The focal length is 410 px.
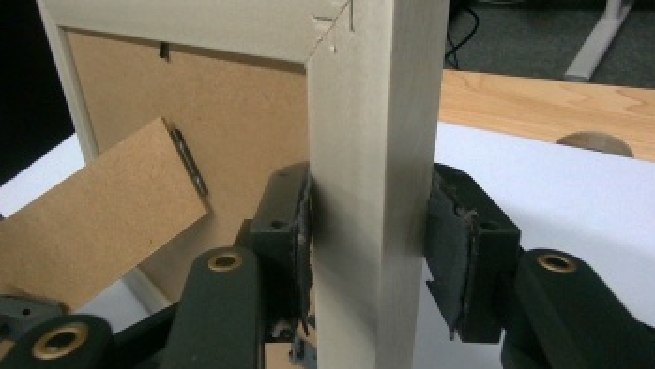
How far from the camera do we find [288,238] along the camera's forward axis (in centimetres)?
7.3

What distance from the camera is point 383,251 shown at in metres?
0.09

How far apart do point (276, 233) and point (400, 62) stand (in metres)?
0.04

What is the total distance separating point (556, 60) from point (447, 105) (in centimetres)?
111.8

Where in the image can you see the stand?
(79,218)

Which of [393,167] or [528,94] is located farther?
[528,94]

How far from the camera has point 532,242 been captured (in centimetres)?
23.3

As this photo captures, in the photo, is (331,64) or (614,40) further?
(614,40)

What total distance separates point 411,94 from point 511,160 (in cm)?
22.8

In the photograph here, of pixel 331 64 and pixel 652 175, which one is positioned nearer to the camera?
pixel 331 64

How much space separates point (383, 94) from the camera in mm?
75

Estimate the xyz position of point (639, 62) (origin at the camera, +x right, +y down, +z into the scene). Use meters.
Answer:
(0.884, -0.346, 1.148)

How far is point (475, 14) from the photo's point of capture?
159.9 centimetres

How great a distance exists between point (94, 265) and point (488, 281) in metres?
0.19

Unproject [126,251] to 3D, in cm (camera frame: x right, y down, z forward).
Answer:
(-9.7, 3.3, 19.5)

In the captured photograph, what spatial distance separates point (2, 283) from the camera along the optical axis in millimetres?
195

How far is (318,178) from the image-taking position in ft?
0.31

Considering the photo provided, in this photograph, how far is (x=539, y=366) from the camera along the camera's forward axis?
66 millimetres
